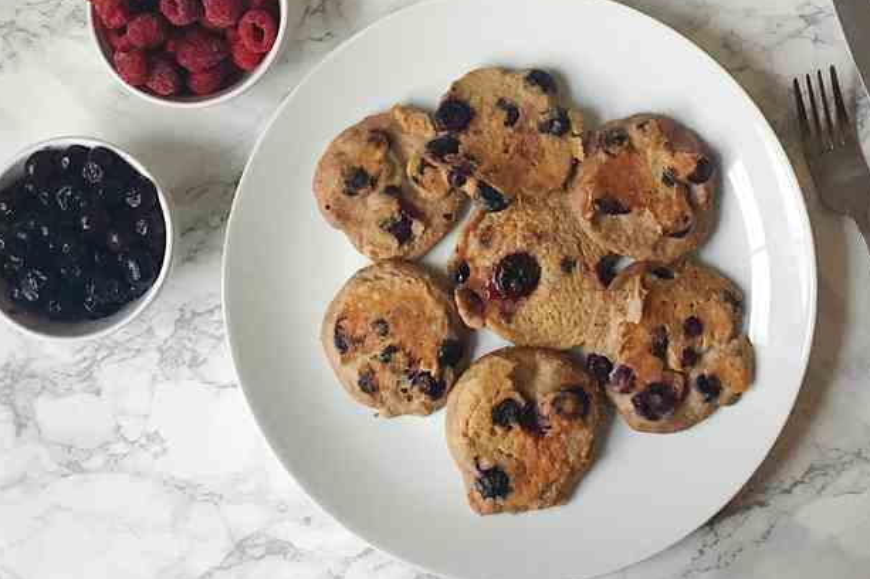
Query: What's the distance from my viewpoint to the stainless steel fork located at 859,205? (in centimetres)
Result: 77.6 centimetres.
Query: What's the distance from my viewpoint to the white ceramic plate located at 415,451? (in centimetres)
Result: 76.4 centimetres.
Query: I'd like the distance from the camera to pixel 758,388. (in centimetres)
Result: 75.1 centimetres.
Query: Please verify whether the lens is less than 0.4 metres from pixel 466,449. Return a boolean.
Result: False
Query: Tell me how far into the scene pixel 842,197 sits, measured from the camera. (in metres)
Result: 0.777 metres.
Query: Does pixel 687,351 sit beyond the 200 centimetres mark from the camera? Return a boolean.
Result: False
